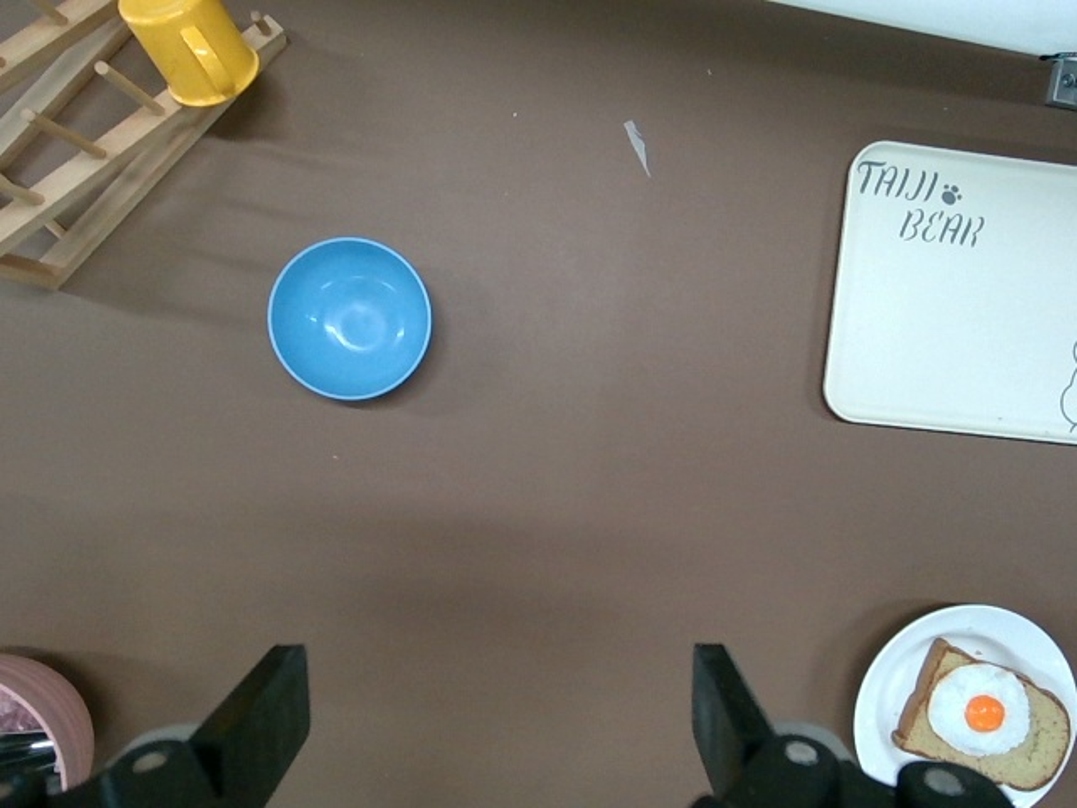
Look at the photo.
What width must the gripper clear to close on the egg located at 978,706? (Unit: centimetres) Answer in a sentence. The estimated width of the egg located at 978,706 is 9.3 centimetres.
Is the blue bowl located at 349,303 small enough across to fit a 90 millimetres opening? no
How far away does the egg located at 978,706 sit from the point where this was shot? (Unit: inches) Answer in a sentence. The egg located at 978,706 is at a depth of 23.8 inches.
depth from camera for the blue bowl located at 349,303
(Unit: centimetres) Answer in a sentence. From where the picture was taken, the blue bowl located at 349,303 is about 57.3 centimetres away.
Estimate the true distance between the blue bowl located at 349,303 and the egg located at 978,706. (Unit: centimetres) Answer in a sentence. Going straight from the blue bowl located at 349,303 to the egg located at 978,706 covers 68.8 centimetres.
